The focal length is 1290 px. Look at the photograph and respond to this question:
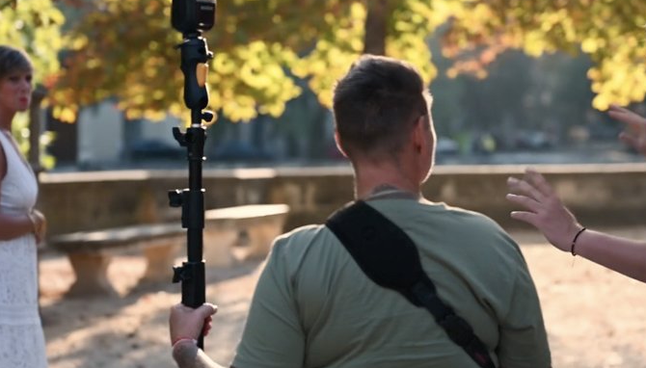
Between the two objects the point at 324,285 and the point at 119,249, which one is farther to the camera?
the point at 119,249

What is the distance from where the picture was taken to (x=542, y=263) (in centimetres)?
1432

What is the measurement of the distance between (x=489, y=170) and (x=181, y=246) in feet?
17.6

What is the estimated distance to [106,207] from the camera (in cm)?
1744

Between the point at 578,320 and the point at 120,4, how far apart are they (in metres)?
5.95

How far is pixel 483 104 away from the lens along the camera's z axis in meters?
77.8

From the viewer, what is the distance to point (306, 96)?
6302 centimetres

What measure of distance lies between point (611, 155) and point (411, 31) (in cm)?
5203

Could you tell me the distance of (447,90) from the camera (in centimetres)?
7299

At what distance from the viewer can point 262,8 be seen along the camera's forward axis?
1343cm

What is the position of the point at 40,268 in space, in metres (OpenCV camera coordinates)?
(-2.88, 0.86, 13.26)

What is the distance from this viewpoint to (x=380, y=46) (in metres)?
14.9

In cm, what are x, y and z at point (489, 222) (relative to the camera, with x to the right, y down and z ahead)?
(35, 8, 269)

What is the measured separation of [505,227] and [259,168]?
112 feet

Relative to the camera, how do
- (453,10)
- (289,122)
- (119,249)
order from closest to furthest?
1. (119,249)
2. (453,10)
3. (289,122)

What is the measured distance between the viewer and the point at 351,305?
253 cm

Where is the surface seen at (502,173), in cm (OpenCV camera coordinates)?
(258, -14, 1839)

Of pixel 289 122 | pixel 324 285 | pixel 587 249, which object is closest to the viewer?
pixel 324 285

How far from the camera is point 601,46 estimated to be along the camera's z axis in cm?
1414

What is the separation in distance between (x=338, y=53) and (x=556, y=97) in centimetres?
6420

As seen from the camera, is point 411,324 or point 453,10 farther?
point 453,10

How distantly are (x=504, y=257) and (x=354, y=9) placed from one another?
12282 millimetres

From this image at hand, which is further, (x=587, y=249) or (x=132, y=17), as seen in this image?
(x=132, y=17)
